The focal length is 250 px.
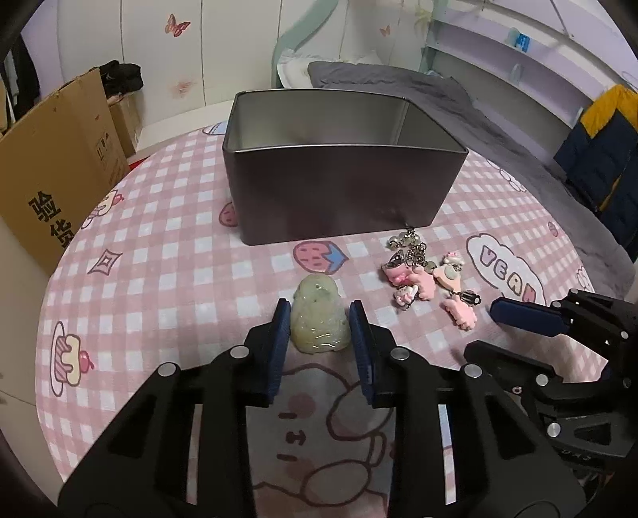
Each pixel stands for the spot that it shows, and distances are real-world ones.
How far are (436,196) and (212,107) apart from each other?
1.260 m

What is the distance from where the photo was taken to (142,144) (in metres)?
0.791

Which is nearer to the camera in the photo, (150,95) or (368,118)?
(368,118)

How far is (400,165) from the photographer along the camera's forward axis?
0.123m

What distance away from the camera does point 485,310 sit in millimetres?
134

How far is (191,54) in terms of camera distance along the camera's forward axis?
2.569ft

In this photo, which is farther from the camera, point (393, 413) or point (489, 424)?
point (393, 413)

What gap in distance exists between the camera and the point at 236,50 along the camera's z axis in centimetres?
88.5

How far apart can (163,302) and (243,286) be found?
5.0cm

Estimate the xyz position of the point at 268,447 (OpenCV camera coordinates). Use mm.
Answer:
(-23, 91, 81)

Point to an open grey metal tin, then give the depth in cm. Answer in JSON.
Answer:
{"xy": [339, 191], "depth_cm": 13.0}

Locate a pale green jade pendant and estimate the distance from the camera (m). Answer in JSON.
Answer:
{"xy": [318, 323], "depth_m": 0.113}

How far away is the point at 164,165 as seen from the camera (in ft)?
0.637

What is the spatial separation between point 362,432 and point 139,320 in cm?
13.3

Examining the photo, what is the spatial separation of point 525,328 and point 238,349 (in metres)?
0.163

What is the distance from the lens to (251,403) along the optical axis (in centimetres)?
6.5

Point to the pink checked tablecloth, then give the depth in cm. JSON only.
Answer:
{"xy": [168, 287], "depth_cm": 12.4}

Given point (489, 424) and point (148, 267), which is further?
point (148, 267)

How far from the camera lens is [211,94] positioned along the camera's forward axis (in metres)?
1.010

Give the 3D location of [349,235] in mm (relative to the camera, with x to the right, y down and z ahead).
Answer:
(19, -7, 162)
